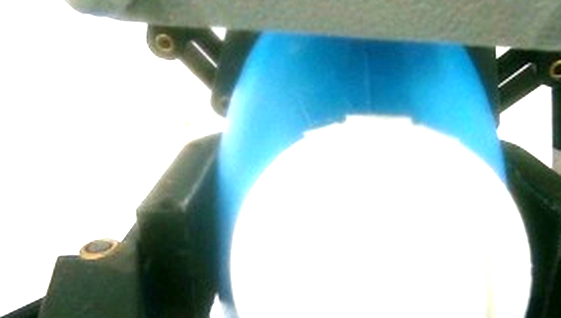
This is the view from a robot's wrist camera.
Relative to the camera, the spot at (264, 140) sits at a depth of 7.7 cm.
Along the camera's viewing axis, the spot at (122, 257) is 7.1 cm out.
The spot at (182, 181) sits 8.1 cm from the camera.
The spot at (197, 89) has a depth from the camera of 29.9 cm.
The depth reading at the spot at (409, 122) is 6.9 cm.
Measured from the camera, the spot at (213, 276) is 8.6 cm away.
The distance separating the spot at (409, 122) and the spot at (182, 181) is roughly 4.1 cm.
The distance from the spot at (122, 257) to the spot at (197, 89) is 23.9 cm.
